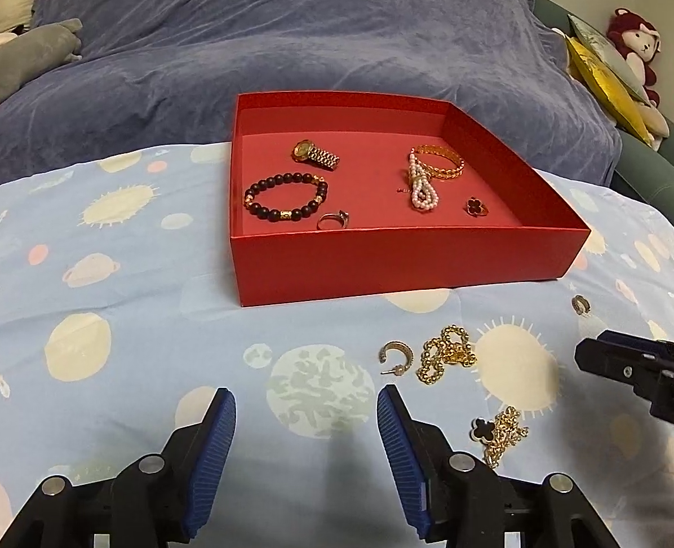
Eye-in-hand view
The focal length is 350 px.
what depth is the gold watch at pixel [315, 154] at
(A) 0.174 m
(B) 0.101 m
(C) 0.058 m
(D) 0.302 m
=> D
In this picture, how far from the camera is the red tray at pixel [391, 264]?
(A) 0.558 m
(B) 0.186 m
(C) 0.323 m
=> B
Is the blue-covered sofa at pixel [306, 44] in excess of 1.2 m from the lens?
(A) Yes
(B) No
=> B
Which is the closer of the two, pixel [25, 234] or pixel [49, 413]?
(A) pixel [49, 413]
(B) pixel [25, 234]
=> A
